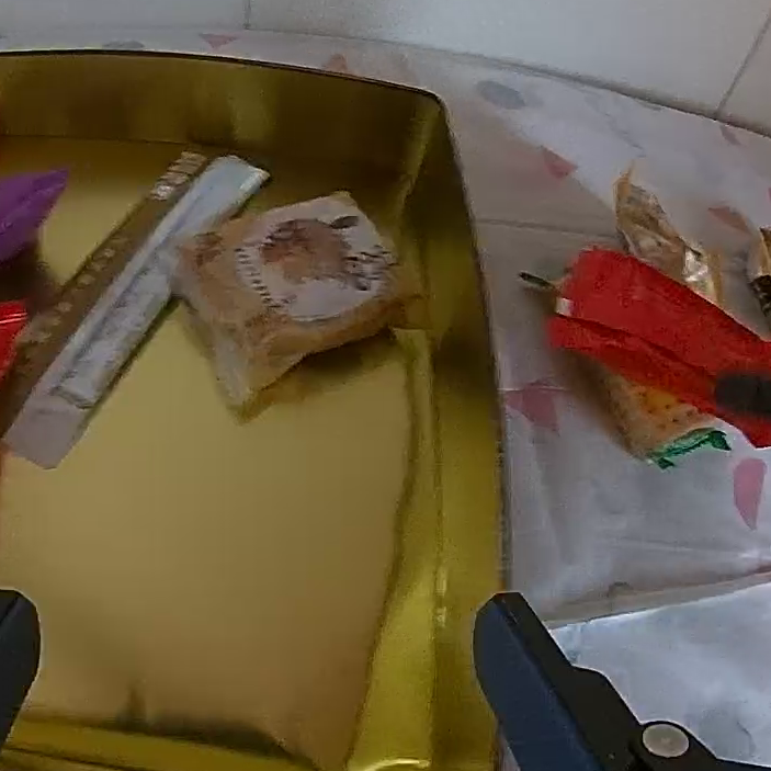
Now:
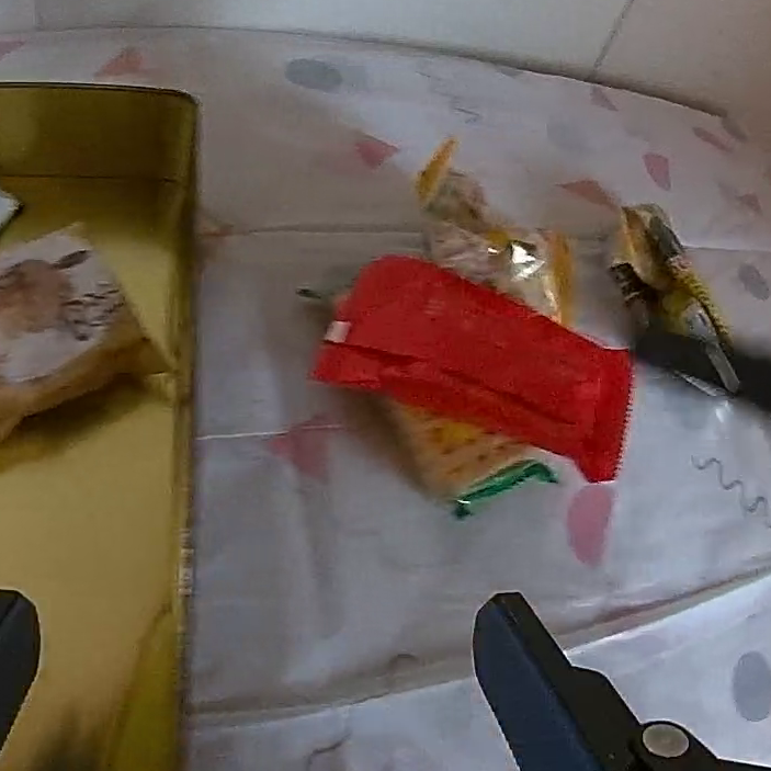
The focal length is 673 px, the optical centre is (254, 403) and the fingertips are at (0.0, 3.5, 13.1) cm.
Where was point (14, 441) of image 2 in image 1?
[287, 377]
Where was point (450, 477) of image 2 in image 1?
[655, 434]
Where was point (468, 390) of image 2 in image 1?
[668, 363]
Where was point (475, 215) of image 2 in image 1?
[656, 223]
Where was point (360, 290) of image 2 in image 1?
[579, 273]
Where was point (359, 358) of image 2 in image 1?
[583, 329]
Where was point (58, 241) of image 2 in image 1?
[329, 205]
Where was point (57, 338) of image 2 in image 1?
[340, 286]
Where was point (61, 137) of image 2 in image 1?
[305, 120]
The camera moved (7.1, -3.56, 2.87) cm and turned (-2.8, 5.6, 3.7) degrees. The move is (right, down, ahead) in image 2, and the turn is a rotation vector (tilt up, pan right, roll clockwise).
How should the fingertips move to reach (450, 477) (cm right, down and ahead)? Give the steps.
In image 1: (655, 434)
Lens distortion: too large to triangulate
Depth ≈ 22.4 cm
Right of the camera ≈ 6.7 cm
Down from the camera ≈ 2.5 cm
From the fingertips = (right, down, depth) - fingertips = (6.7, 2.5, 22.4) - (0.0, 3.5, 13.1) = (6.7, -1.0, 9.3) cm
Between the fingers? no
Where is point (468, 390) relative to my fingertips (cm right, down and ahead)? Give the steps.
In image 1: (668, 363)
Lens distortion: too large to triangulate
Depth ≈ 22.4 cm
Right of the camera ≈ 7.4 cm
Down from the camera ≈ -0.5 cm
From the fingertips = (right, down, depth) - fingertips = (7.4, -0.5, 22.4) - (0.0, 3.5, 13.1) = (7.4, -4.0, 9.3) cm
Between the fingers? no
